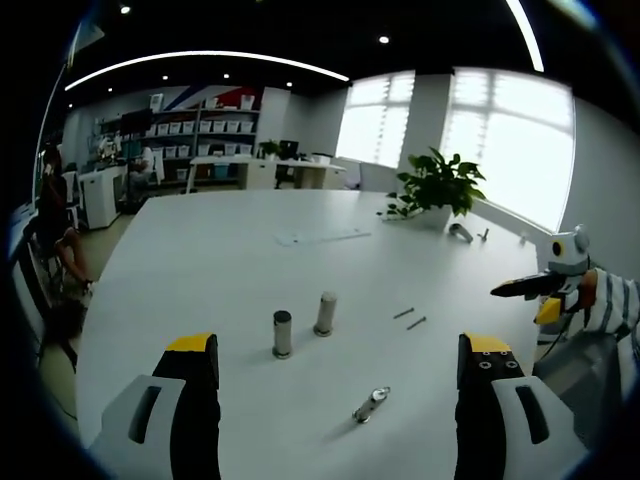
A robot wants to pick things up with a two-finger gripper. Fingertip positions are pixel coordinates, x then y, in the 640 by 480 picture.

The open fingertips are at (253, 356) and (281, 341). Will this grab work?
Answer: No

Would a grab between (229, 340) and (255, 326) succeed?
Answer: No

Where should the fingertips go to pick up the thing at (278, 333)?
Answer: [[264, 333], [299, 335]]

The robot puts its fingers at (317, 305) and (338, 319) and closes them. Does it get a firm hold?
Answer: Yes

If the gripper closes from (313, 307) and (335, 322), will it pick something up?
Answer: Yes

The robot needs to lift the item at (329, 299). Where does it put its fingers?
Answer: [[305, 302], [350, 323]]

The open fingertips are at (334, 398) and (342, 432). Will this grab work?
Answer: No

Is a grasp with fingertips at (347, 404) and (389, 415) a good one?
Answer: Yes

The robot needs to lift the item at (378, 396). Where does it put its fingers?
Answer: [[365, 390], [380, 420]]

